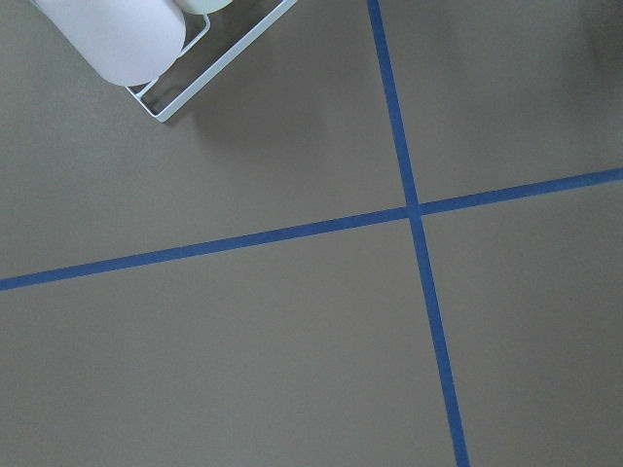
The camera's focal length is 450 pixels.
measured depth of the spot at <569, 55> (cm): 38.0
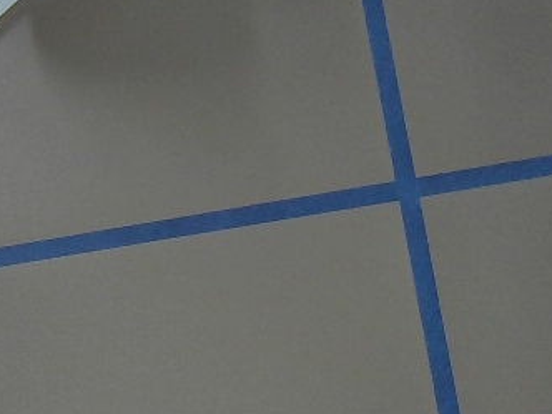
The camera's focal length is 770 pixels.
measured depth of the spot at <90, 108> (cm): 39.9
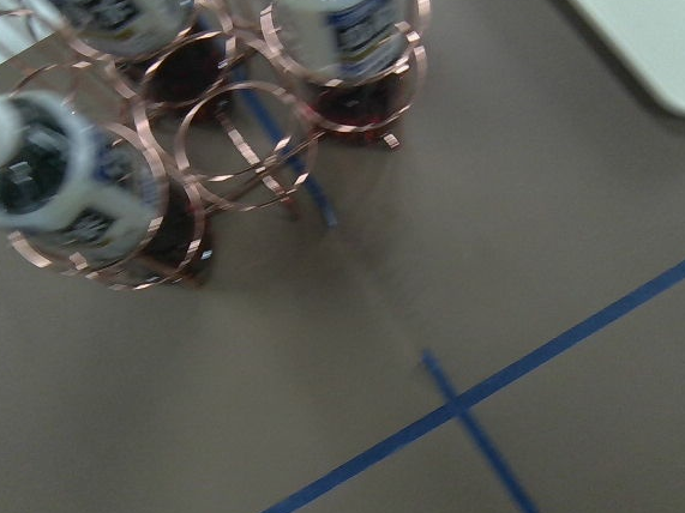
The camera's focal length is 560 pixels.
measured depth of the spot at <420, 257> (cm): 37.4
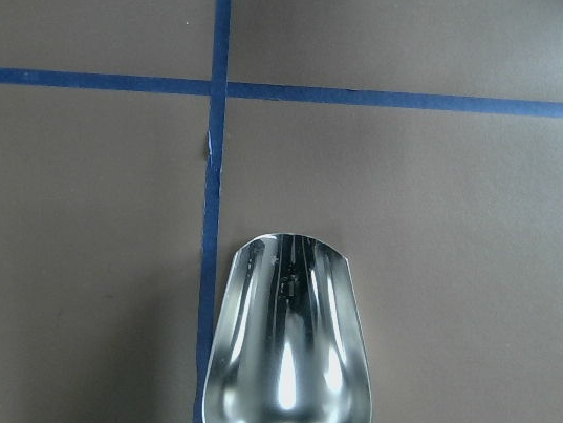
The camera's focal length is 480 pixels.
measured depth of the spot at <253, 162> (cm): 31.8
